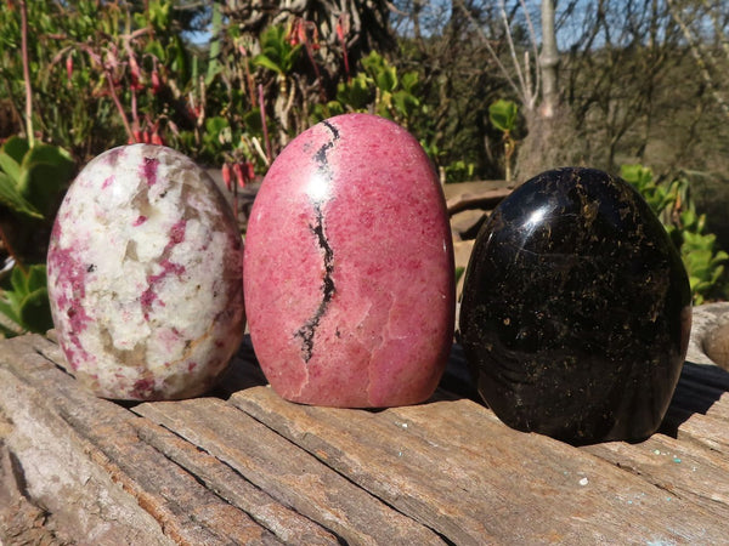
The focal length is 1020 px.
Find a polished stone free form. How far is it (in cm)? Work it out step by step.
Location: (351, 267)
Endpoints: (349, 114), (351, 405)
Size in pixels = sqrt((351 - 349)**2 + (405 - 114)**2) = 291 px
Real size ~ 12.9 cm
Distance = focal length * real size / size in pixels = 1020 * 12.9 / 291 = 45.2 cm
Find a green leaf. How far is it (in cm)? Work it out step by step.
Location: (45, 176)
Endpoints: (37, 209), (54, 146)
Size in pixels = sqrt((54 - 37)**2 + (209 - 146)**2) = 65 px
Real size ~ 4.2 cm
Distance = focal length * real size / size in pixels = 1020 * 4.2 / 65 = 65.9 cm
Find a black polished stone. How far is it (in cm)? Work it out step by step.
Location: (576, 310)
Endpoints: (561, 169), (588, 441)
Size in pixels = sqrt((588 - 561)**2 + (441 - 169)**2) = 273 px
Real size ~ 11.3 cm
Distance = focal length * real size / size in pixels = 1020 * 11.3 / 273 = 42.2 cm
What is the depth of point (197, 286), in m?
0.463
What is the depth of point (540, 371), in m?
0.425
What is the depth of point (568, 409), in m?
0.428
